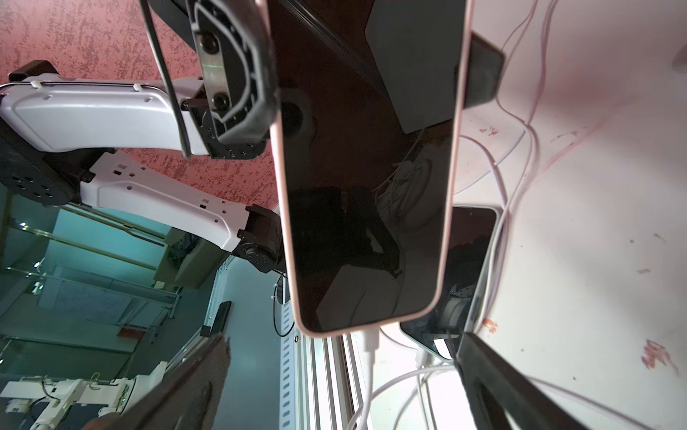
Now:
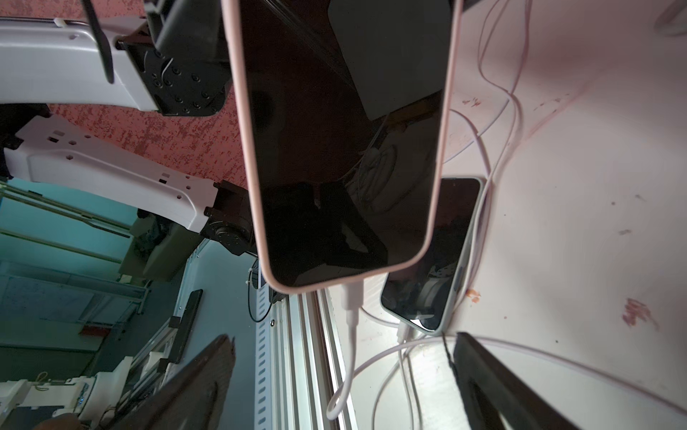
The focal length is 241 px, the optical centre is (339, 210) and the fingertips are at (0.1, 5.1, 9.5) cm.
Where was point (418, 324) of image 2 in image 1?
[438, 348]
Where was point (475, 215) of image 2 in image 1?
[491, 245]
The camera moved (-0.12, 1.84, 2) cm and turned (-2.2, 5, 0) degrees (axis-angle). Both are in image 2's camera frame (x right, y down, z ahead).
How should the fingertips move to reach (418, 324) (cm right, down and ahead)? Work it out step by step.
Same point in image 1: (438, 348)
Lens distortion: small, but non-square pixels can throw off triangulation
Depth by eye ≈ 21.9 cm
Right of the camera ≈ 7.2 cm
Down from the camera ≈ 9.6 cm
From the fingertips = (right, down, depth) - fingertips = (7.2, 9.6, 21.9) - (0.1, 5.1, 9.5) = (7.1, 4.5, 12.4) cm
Would the fingertips close on that exact spot? no
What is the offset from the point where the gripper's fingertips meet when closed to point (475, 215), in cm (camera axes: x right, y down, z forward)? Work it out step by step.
Same point in image 1: (491, 245)
Lens distortion: small, but non-square pixels can throw off triangulation
Depth by eye ≈ 22.4 cm
Right of the camera = (x - centre x) · depth / focal length = (475 - 339) · 22.4 / 241 = 12.6 cm
Down from the camera = (y - centre y) · depth / focal length = (215 - 210) · 22.4 / 241 = 0.5 cm
From the fingertips = (right, down, depth) - fingertips = (12.6, 0.5, 22.4) - (0.1, 5.1, 9.5) = (12.5, -4.6, 12.9) cm
Would the fingertips close on that exact spot? no
